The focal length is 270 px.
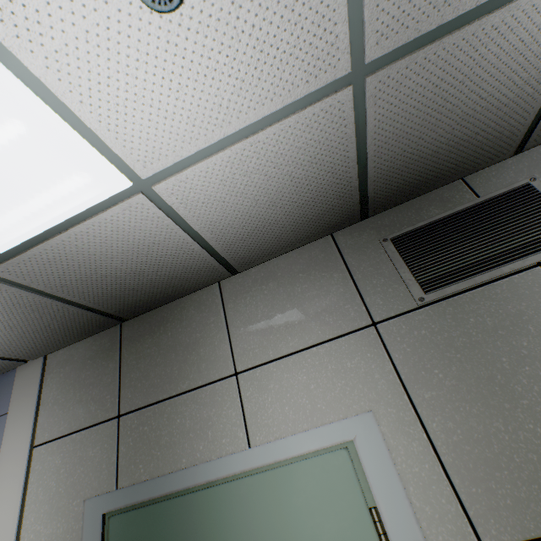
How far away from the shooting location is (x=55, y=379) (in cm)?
221

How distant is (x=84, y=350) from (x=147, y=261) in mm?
1226

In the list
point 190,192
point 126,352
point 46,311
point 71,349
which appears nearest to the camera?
point 190,192

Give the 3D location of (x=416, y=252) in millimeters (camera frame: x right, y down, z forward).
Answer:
(908, -113, 1684)

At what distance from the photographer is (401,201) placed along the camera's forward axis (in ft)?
5.97

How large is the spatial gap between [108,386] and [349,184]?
7.20 feet

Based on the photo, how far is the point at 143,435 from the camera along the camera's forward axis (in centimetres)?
177

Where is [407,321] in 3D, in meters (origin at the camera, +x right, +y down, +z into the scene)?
(0.78, 0.29, 1.55)

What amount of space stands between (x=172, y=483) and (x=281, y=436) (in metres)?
0.71

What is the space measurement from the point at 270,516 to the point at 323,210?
1677 millimetres

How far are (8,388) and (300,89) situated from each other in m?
3.20

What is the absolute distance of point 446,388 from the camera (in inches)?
53.7

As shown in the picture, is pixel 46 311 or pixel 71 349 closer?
pixel 46 311

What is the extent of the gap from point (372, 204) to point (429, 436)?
1.32m

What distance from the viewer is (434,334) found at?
4.85 ft

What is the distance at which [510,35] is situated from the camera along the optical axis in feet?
3.52

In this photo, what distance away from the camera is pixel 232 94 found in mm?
987

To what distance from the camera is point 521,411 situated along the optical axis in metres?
1.24

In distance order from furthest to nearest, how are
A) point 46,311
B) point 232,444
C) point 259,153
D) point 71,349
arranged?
point 71,349
point 46,311
point 232,444
point 259,153

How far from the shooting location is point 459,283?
5.03 ft

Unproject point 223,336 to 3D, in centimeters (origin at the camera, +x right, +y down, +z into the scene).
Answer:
(-33, 46, 188)

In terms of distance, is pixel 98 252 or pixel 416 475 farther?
pixel 98 252

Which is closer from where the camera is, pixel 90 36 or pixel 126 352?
pixel 90 36
